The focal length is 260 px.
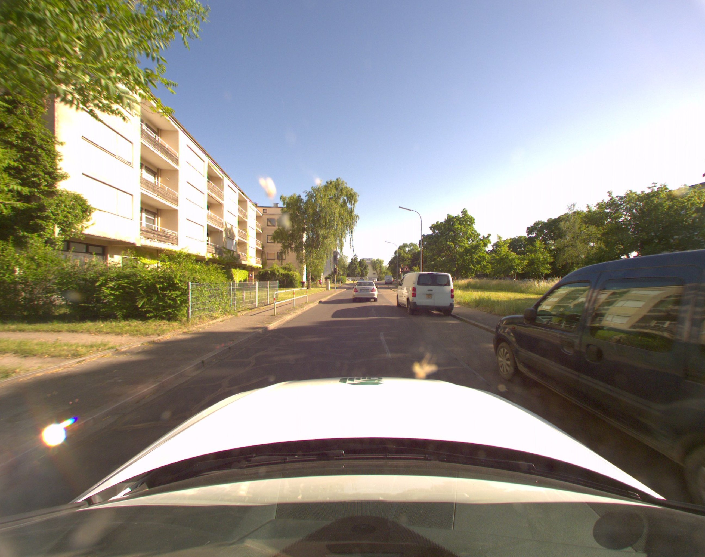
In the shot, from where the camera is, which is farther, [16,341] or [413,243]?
[413,243]

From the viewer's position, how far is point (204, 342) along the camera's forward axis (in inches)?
248

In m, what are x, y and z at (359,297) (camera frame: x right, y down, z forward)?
(0.16, 1.29, 16.93)

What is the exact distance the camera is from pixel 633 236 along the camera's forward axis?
26.1 m

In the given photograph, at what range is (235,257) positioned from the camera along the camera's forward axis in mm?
30240

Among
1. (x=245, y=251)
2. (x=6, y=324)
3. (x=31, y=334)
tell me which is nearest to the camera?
(x=31, y=334)

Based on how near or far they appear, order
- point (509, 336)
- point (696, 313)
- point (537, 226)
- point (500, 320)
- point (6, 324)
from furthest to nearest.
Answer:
point (537, 226), point (6, 324), point (500, 320), point (509, 336), point (696, 313)

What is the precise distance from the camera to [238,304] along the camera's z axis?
11.3 m

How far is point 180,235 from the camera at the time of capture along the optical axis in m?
18.9

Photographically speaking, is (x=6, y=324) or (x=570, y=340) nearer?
(x=570, y=340)

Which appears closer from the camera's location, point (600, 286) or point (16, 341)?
point (600, 286)

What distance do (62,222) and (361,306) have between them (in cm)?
1287

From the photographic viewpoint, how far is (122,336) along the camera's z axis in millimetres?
6557

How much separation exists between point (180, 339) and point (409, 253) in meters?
74.9

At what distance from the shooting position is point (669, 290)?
193cm

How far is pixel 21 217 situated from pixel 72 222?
4.40ft

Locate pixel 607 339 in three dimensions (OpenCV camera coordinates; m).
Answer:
(2.20, 0.54, 2.32)

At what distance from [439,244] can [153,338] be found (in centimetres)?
4244

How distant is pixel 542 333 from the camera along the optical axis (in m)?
3.17

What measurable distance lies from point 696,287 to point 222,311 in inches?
430

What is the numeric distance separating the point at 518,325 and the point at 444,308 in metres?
7.43

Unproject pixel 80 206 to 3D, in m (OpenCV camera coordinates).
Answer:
(-11.53, -2.91, 11.00)

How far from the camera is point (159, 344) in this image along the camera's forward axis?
6.04 m
